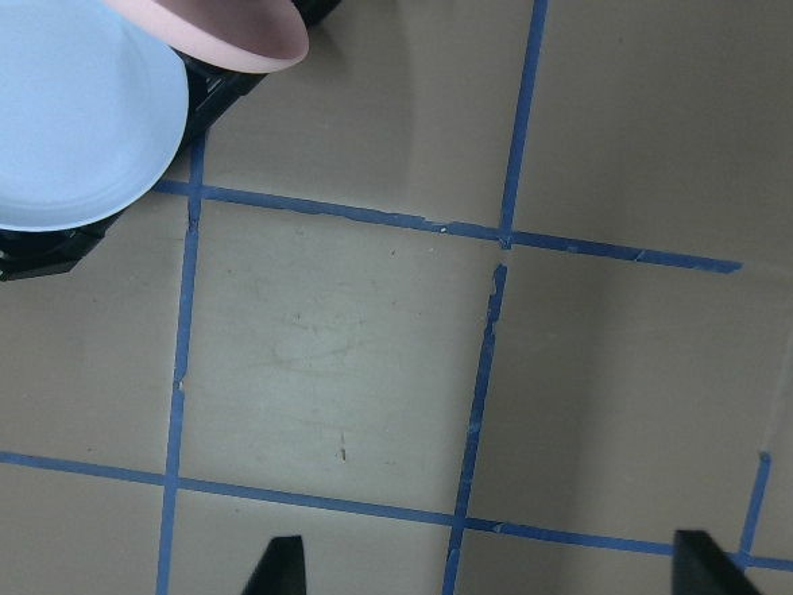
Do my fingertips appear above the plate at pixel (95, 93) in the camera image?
no
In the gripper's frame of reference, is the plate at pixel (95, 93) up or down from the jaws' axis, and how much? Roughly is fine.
0.19 m up
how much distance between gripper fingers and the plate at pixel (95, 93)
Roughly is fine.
approx 0.44 m
